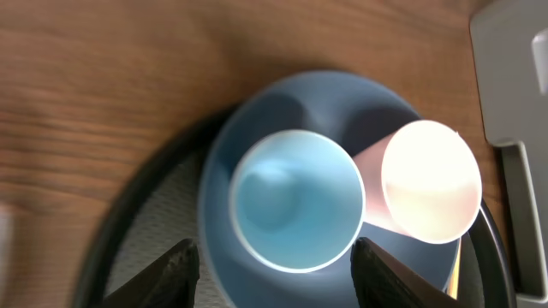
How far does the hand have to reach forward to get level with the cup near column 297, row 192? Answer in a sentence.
The along-axis distance from the fingertips to the cup near column 297, row 192 works out to 12.3 centimeters.

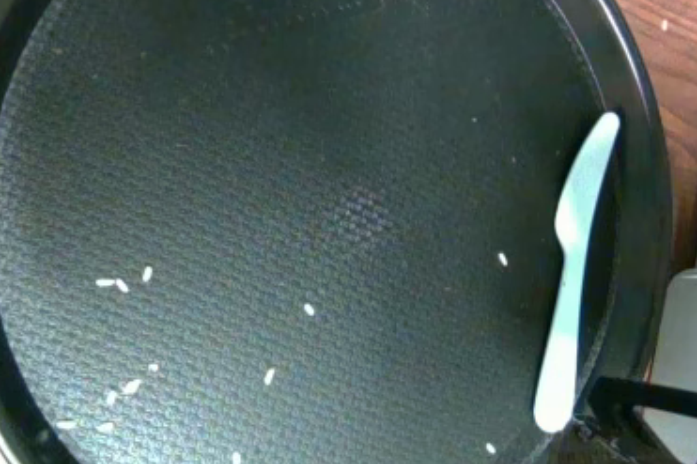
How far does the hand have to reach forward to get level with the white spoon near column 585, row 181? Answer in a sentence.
The along-axis distance from the fingertips to the white spoon near column 585, row 181 works out to 24.0 centimeters.

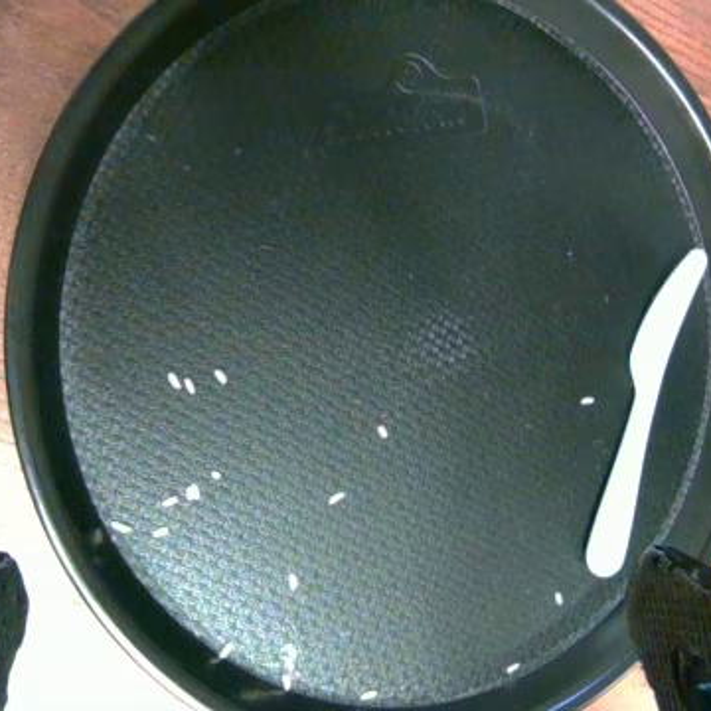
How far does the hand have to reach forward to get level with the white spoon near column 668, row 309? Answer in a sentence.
The along-axis distance from the fingertips to the white spoon near column 668, row 309 works out to 23.7 centimeters.

